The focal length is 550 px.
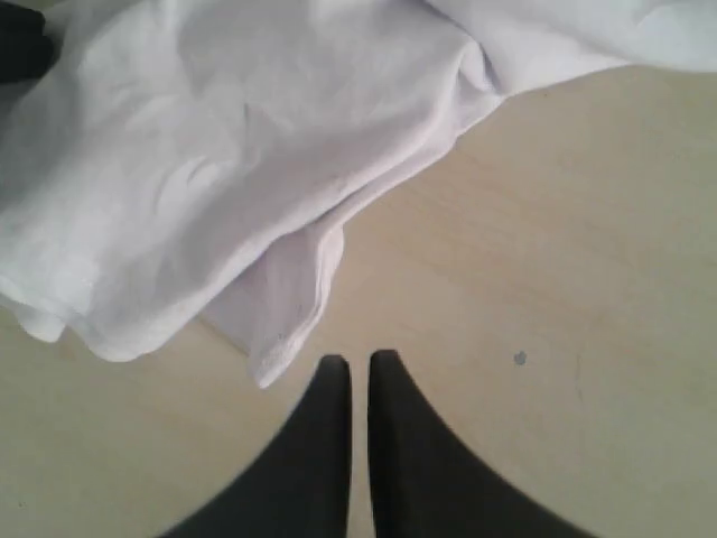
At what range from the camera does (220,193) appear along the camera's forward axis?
21.2cm

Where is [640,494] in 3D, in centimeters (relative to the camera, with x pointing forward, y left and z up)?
(20.0, -10.1, -8.9)

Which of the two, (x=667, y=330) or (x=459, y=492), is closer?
(x=459, y=492)

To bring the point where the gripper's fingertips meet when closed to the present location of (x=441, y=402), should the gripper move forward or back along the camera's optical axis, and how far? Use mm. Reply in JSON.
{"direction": "forward", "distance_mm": 87}

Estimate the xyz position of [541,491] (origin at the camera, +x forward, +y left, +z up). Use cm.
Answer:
(20.5, -6.8, -9.0)

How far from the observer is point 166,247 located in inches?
8.18

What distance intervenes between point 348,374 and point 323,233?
10.9 centimetres

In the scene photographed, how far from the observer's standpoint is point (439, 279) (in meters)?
0.204

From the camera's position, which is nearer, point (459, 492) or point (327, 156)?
point (459, 492)

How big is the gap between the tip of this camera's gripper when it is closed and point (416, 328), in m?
0.089

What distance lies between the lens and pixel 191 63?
0.650 ft

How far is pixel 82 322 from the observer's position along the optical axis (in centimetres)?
20.5

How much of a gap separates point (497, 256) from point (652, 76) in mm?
79

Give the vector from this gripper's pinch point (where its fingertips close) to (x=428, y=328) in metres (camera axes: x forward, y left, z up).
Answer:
(0.086, -0.025, 0.003)

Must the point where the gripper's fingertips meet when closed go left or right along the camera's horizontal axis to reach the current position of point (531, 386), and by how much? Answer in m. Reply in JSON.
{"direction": "right", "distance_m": 0.062}

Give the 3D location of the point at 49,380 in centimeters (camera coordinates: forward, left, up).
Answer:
(23.0, 12.7, -5.5)

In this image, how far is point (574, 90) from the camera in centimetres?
19.3

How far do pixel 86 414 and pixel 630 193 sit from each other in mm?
226

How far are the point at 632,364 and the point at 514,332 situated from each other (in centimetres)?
4.1

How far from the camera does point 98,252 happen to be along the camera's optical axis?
20.3 centimetres

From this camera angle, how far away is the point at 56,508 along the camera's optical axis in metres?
0.234

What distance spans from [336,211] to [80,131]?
9.4 centimetres

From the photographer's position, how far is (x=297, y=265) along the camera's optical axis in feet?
0.694

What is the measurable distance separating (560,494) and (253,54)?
7.63 inches
